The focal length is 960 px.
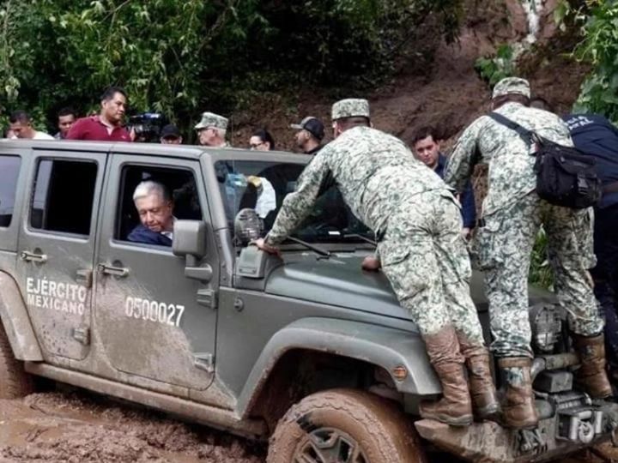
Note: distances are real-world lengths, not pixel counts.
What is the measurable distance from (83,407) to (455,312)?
8.67ft

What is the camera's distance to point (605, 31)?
5987mm

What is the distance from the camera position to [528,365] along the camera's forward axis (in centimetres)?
409

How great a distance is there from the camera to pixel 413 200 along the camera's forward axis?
414cm

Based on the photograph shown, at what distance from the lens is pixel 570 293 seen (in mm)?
4653

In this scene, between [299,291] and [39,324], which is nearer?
[299,291]

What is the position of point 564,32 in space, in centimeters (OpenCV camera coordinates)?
(297, -233, 1128)

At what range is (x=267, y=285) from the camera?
449cm

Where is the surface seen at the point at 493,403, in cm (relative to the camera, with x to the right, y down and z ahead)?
(75, 70, 395)

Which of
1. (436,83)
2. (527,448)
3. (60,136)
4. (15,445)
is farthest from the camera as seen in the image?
(436,83)

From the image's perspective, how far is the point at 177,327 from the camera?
15.7ft

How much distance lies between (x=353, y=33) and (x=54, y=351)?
908cm

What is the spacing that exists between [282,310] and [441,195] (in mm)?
897

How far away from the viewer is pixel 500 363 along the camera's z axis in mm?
4118

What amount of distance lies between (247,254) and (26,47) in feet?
23.2

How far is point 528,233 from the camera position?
4.51 meters

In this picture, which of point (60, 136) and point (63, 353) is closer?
point (63, 353)

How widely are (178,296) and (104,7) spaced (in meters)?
6.16

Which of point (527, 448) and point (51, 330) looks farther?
point (51, 330)

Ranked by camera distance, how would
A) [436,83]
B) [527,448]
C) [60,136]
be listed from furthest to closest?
[436,83], [60,136], [527,448]

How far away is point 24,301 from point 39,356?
0.35 meters

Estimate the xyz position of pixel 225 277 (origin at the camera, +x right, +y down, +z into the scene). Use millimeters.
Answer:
(-402, 221, 4594)

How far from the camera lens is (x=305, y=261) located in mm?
4663
